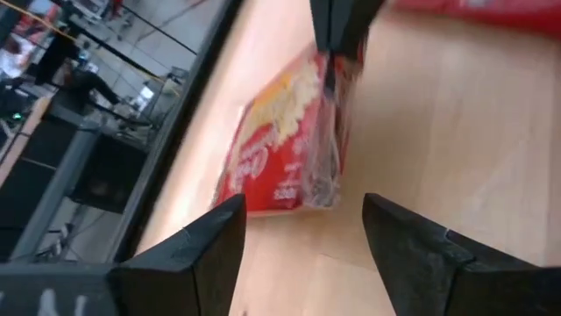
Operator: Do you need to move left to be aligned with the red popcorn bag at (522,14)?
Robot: no
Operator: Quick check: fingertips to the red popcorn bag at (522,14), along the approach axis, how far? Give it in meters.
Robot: roughly 0.05 metres
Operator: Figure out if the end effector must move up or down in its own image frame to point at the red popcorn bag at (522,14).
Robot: up
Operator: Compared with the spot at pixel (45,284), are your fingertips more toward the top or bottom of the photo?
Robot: top
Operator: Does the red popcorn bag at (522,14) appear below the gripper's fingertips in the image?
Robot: no
